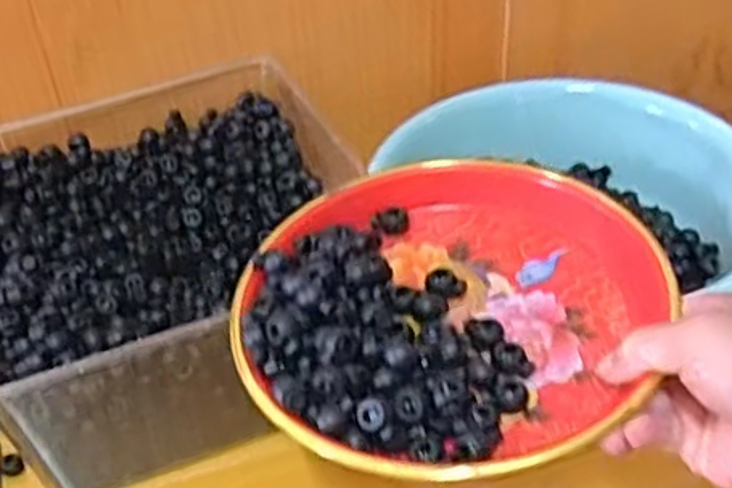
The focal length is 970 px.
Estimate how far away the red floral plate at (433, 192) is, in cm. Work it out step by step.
Endpoints: (228, 318), (679, 318)
Actual size ≈ 23.5 cm
Size in pixels = 679 − 228 = 451 px
Depth = focal length × actual size / size in pixels = 970 × 23.5 / 451 = 50.5 cm
